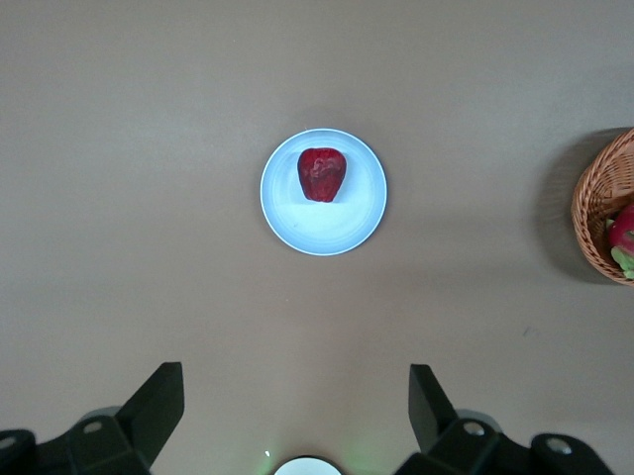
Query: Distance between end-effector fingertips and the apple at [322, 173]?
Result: 42.2 centimetres.
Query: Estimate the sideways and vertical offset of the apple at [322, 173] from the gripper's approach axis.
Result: Right: 1.3 centimetres and up: 12.6 centimetres.
